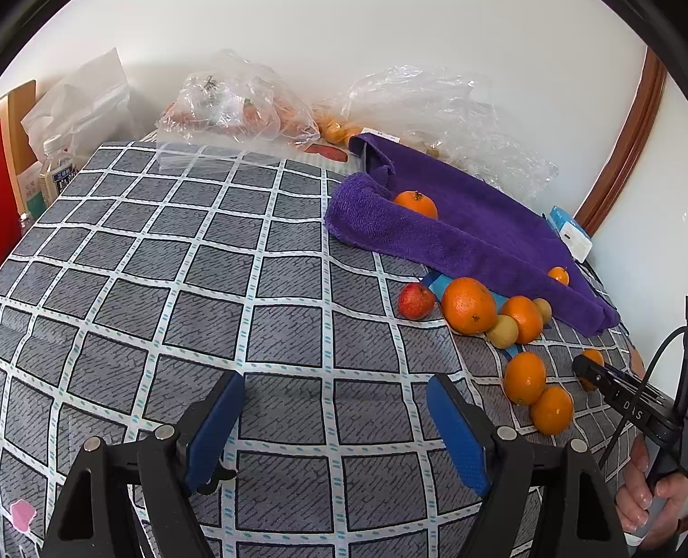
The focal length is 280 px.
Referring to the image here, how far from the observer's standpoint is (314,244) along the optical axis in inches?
7.20

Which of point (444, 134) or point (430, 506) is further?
point (444, 134)

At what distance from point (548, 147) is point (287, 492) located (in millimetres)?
725

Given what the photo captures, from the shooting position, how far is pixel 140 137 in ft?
1.15

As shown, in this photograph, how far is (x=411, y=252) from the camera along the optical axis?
0.21 m

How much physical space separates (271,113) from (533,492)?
16.11 inches

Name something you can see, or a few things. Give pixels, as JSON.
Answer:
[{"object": "bottle", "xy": [58, 168]}]

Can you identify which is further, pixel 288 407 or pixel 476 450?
pixel 288 407

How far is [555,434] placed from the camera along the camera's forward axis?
0.12 metres

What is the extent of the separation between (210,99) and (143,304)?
0.26 meters

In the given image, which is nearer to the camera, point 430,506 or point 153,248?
point 430,506

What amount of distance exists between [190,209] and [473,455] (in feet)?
0.71

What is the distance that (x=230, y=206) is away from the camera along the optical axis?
196mm

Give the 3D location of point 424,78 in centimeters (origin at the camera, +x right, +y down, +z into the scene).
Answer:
(12.5, -31.3, 33.9)

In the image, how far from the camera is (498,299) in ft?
0.72

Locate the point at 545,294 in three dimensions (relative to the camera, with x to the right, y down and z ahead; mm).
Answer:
(200, 11, 225)

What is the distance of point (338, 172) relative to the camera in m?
0.30

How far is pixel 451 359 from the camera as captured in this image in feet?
0.51
